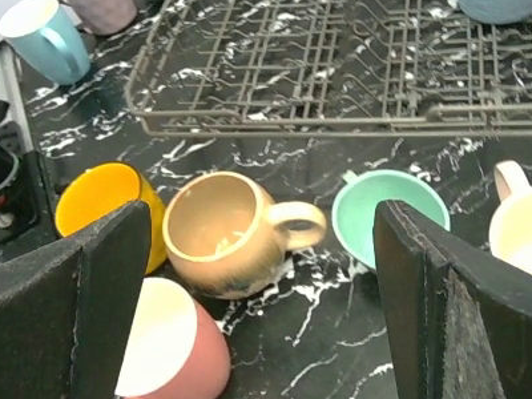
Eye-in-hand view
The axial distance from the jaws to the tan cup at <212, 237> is 162 mm.
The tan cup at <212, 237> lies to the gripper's left.
